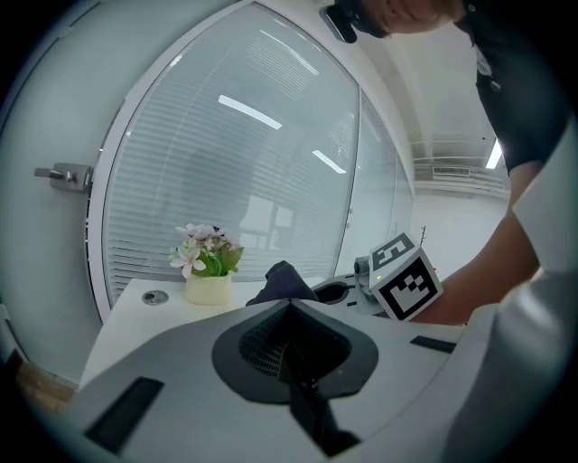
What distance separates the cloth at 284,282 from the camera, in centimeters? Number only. 17.0
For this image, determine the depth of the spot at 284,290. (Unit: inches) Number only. 6.5
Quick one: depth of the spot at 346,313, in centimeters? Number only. 7.8
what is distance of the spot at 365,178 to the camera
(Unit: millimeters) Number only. 913
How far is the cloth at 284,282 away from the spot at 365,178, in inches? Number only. 41.4
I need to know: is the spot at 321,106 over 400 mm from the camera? yes
